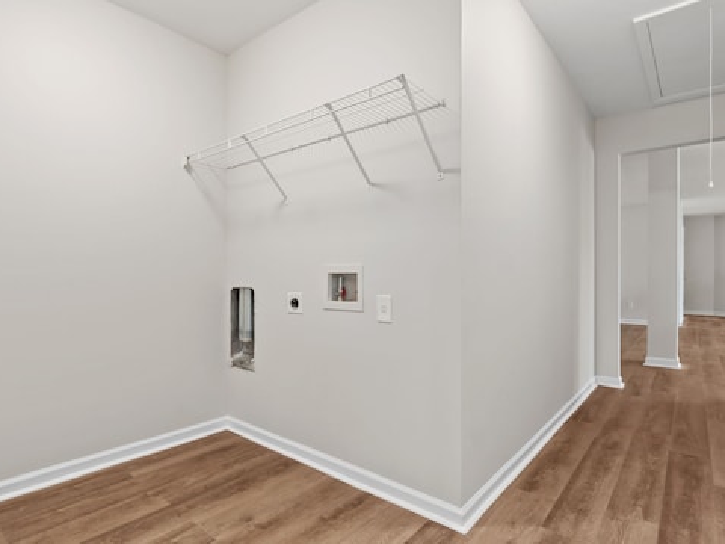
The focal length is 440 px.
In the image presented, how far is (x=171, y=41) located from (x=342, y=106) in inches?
47.7

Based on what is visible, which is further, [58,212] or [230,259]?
[230,259]

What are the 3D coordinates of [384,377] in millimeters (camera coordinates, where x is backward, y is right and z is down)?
(-2114, 96, 497)

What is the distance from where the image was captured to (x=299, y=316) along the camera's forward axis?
8.20 ft

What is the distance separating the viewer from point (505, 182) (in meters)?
2.26

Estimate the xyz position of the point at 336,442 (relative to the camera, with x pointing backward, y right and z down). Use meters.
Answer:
(-2.30, -0.14, 0.88)

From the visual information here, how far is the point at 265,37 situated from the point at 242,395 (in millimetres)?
2236

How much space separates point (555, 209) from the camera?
3083 millimetres

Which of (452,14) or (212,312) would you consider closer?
(452,14)

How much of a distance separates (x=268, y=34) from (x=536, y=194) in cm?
188

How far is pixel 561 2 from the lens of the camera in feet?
8.05

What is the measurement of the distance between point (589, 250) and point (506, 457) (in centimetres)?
245

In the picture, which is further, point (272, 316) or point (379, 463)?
point (272, 316)

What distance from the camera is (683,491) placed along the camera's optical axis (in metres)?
2.24

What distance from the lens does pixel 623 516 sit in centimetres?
199

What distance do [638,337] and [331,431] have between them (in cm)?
695

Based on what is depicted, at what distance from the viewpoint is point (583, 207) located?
3869 millimetres

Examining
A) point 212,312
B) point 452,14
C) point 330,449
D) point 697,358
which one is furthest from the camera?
point 697,358

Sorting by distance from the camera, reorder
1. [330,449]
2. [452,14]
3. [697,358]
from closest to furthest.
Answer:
[452,14], [330,449], [697,358]

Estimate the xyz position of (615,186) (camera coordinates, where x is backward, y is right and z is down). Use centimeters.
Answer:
(-421, 227, -77)

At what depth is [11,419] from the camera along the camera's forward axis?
192 cm

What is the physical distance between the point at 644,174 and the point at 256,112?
645cm

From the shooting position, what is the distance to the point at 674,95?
3767 mm
